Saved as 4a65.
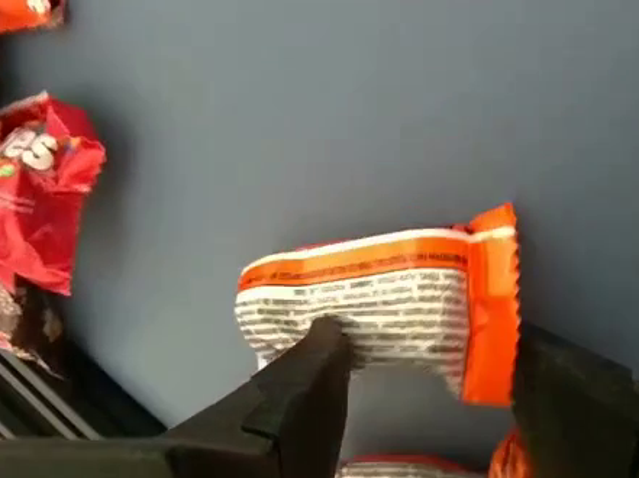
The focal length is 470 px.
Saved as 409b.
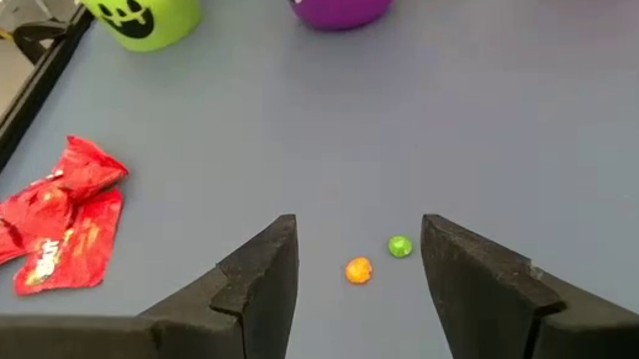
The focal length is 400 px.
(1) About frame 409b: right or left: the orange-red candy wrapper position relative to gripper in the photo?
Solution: left
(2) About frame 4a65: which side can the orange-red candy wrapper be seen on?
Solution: right
